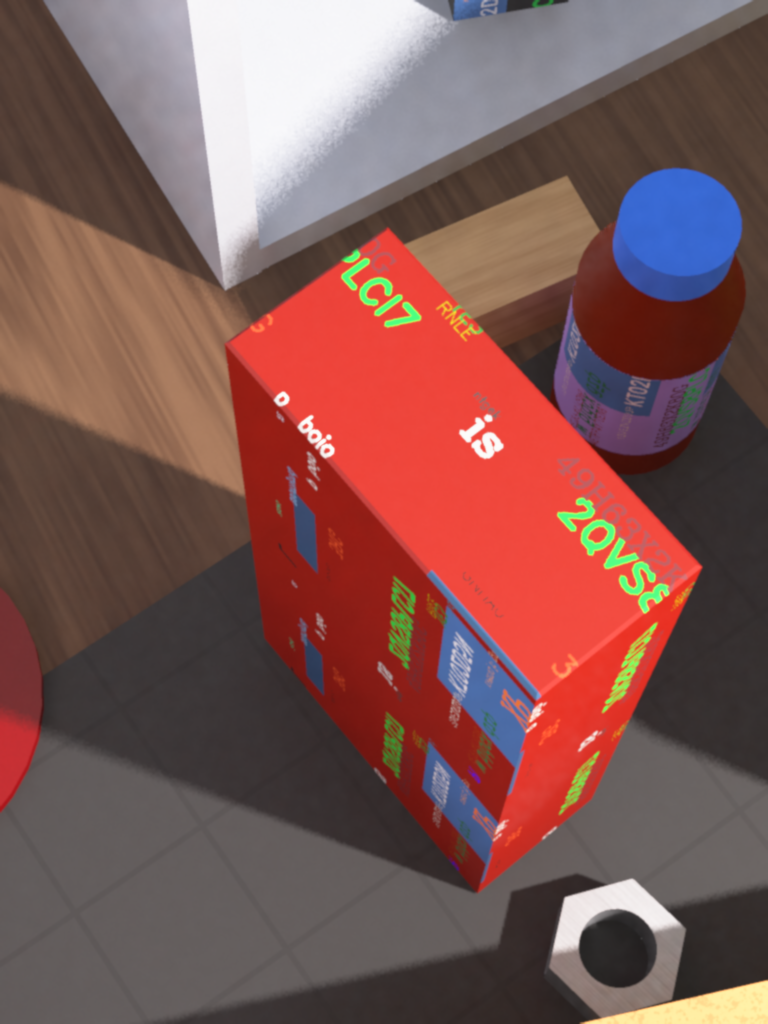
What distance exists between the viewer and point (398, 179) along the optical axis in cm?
60.2

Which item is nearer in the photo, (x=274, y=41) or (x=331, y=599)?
(x=331, y=599)

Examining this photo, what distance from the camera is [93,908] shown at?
1.747 ft

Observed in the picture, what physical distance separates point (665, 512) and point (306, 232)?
0.136 meters

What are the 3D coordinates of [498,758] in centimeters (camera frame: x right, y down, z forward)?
(2.4, 5.1, 41.5)

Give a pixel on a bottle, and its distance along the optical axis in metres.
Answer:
(651, 320), 0.501 metres

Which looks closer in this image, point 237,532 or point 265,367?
point 265,367

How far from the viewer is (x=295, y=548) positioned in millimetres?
451

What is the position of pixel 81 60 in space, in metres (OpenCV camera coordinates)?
(-0.095, -0.142, 0.630)

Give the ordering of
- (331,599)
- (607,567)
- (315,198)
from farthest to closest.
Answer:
(315,198), (331,599), (607,567)

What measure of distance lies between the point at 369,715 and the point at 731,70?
25.8 centimetres

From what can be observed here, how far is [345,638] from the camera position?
46.7 cm

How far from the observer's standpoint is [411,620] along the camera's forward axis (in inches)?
15.82

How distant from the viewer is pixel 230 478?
0.579 m

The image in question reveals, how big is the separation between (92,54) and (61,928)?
26.2 centimetres

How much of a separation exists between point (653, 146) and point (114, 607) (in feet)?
0.725

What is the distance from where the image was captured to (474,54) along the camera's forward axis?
61.8 centimetres

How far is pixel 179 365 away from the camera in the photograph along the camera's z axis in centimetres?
59.2
